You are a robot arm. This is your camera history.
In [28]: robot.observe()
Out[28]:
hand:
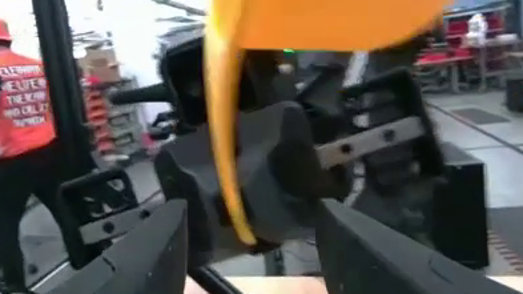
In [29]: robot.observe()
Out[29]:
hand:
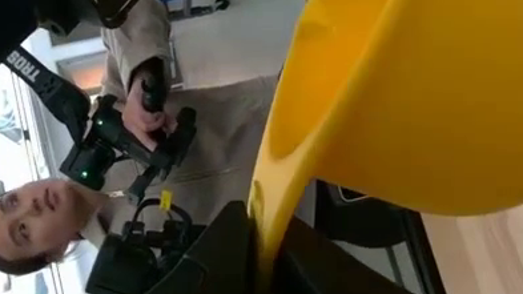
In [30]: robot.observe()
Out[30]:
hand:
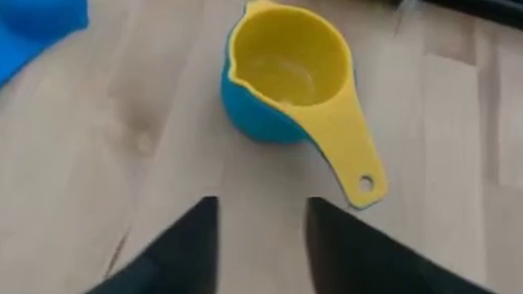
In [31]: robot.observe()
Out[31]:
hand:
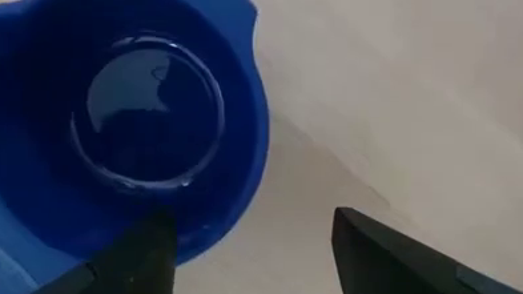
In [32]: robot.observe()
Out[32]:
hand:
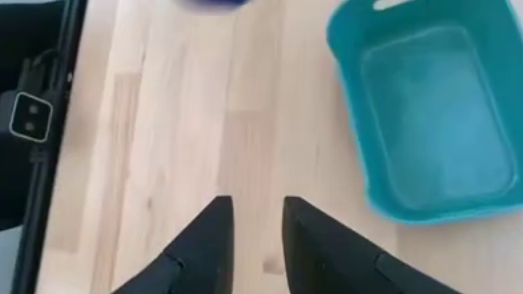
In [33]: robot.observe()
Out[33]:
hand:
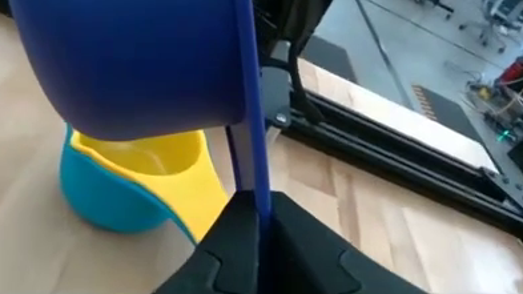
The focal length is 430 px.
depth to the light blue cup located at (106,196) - 0.223m
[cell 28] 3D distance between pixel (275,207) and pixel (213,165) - 0.034m
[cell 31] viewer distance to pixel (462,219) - 0.164m
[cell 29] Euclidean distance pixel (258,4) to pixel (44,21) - 2.847m
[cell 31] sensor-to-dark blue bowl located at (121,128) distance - 0.148m
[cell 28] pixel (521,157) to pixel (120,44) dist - 4.127m
